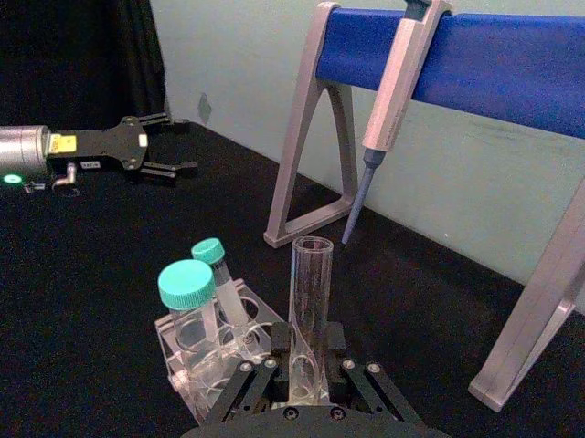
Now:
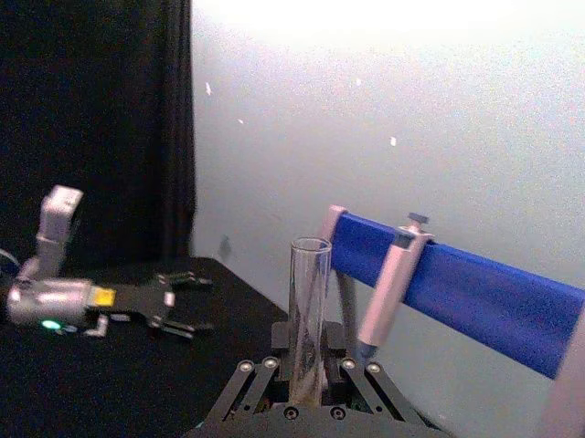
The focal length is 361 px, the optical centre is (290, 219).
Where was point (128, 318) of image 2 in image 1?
[99, 165]
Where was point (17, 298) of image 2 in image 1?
out of view
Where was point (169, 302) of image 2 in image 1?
[144, 144]
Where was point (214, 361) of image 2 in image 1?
[208, 211]
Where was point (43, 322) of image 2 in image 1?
[5, 177]
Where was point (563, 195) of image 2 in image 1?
out of view
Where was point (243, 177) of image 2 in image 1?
[211, 13]
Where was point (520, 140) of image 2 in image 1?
out of view
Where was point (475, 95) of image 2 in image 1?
out of view
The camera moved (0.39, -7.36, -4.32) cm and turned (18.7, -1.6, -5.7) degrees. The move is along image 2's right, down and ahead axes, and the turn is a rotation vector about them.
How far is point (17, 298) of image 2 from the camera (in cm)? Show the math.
Same point in image 1: out of view, so can't triangulate
Estimated depth ≈ 39.9 cm
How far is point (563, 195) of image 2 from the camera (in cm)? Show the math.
Same point in image 1: out of view, so can't triangulate
Estimated depth ≈ 35.0 cm
